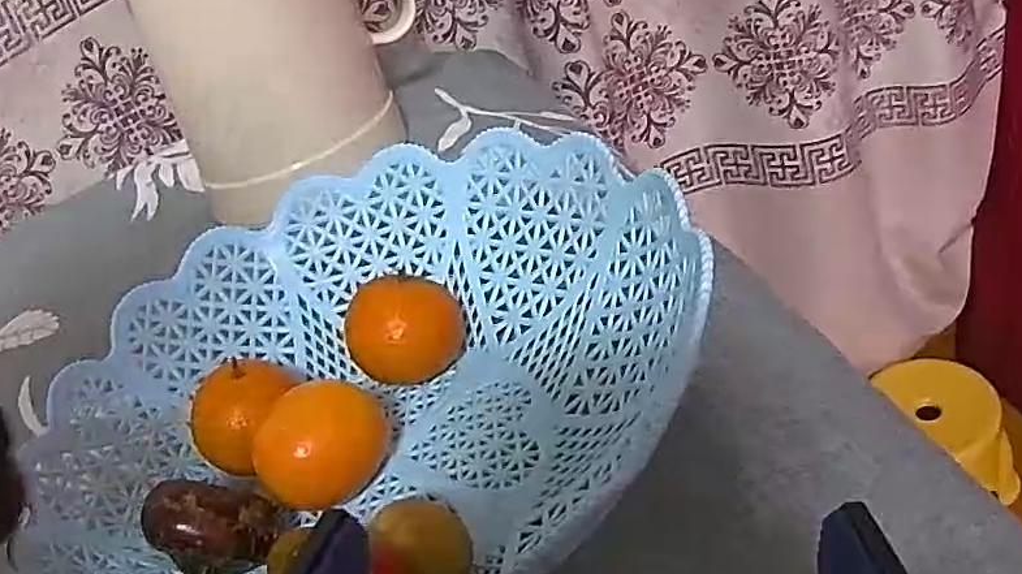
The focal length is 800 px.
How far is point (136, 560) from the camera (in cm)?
19.6
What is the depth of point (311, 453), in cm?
21.2
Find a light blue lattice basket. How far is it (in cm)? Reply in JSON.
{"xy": [576, 270], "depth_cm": 26.1}
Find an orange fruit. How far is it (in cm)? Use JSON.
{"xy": [402, 328], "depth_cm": 25.2}
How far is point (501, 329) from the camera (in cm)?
27.6
